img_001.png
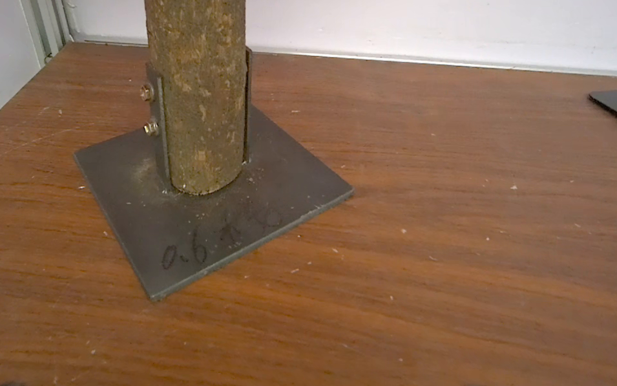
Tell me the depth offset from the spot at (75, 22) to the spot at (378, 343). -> -0.217 m
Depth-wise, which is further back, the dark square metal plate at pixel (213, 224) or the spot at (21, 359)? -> the dark square metal plate at pixel (213, 224)
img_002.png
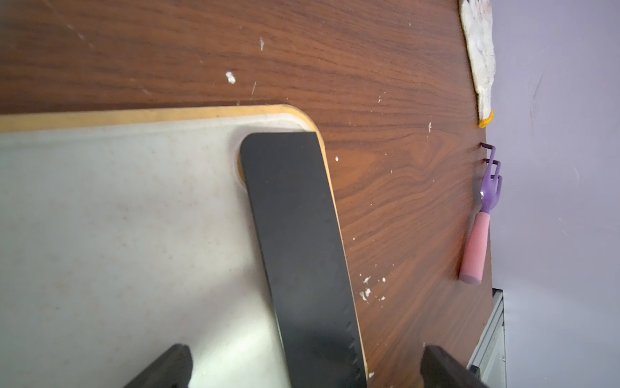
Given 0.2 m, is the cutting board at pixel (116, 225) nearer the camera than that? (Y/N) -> Y
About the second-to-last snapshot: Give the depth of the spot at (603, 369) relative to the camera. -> 0.223 m
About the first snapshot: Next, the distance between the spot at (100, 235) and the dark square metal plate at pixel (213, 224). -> 0.067 m
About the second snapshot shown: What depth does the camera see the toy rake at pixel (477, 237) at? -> 0.317 m
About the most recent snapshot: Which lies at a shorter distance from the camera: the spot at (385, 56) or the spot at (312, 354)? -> the spot at (312, 354)
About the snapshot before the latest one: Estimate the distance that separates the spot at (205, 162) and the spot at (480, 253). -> 0.161 m
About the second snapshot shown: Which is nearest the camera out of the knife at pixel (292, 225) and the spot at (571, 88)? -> the knife at pixel (292, 225)
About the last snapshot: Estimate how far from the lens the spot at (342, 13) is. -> 0.172 m
